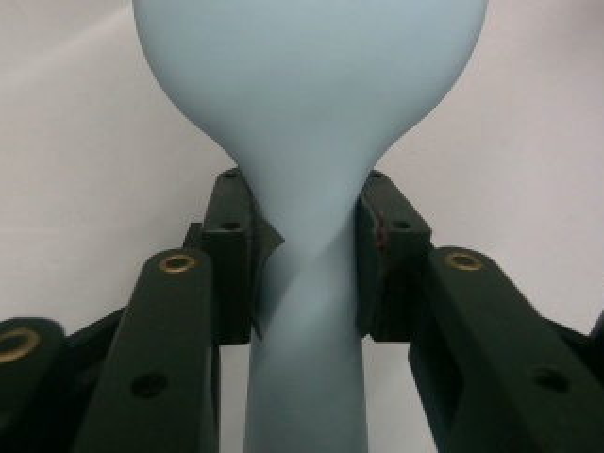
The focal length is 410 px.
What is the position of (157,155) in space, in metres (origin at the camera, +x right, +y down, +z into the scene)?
(-0.061, -0.030, 0.169)

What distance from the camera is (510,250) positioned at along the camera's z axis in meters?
0.18

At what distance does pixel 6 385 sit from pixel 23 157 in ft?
0.48

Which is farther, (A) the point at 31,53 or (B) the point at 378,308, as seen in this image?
(A) the point at 31,53

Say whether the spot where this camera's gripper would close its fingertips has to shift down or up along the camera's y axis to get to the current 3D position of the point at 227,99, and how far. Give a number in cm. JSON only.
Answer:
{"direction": "up", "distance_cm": 1.9}

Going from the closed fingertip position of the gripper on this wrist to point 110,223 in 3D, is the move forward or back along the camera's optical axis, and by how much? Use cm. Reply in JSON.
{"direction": "forward", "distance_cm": 4.8}

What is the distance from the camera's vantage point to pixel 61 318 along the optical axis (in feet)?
0.46

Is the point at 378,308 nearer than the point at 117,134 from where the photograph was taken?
Yes

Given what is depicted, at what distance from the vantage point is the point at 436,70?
7.8 centimetres

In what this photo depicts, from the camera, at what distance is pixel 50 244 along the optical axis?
149 mm

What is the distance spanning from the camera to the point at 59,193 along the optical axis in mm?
157

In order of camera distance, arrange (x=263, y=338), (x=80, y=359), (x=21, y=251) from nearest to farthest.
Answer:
(x=80, y=359), (x=263, y=338), (x=21, y=251)

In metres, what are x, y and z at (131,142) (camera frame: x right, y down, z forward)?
(-0.072, -0.036, 0.169)

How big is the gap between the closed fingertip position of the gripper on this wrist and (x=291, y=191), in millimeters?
22

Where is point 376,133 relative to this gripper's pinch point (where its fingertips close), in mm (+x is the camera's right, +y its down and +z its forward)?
(16, -14, -26)

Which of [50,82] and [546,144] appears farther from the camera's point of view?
[546,144]

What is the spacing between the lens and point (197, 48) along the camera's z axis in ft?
0.23

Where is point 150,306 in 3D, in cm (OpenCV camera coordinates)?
(-2.3, 1.2, 6.1)

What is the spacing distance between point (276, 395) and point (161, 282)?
1.41 inches

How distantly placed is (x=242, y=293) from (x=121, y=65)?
0.15m

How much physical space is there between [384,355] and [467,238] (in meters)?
0.06

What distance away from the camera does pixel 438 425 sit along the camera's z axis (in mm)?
71

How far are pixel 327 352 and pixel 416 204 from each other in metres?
0.11

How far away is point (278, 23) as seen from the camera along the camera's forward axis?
0.244ft

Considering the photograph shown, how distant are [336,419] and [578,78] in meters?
0.22

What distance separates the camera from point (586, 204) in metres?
0.19

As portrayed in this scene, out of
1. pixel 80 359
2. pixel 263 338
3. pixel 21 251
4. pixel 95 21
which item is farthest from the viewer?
pixel 95 21
